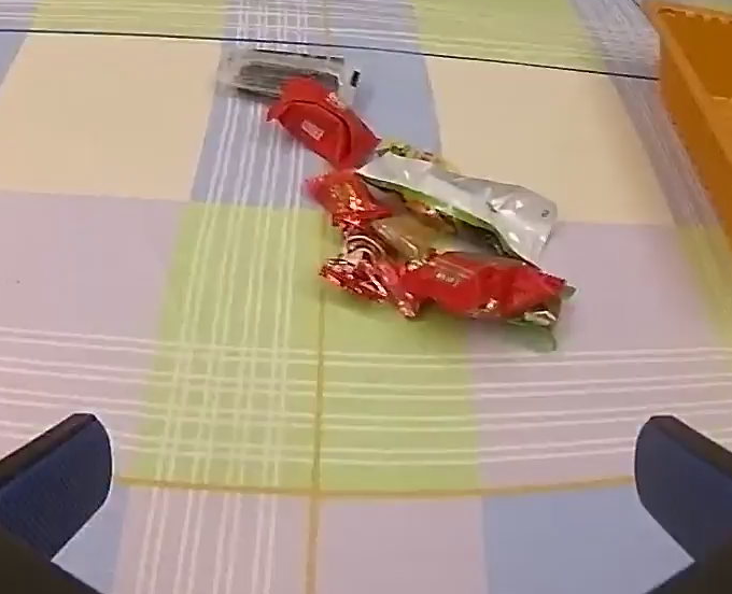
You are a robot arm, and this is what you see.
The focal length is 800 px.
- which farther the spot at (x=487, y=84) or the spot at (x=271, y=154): spot at (x=487, y=84)
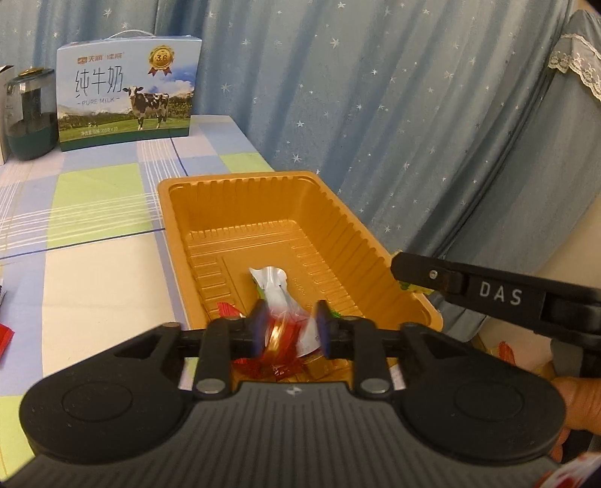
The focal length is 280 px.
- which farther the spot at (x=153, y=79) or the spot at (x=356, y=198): spot at (x=356, y=198)
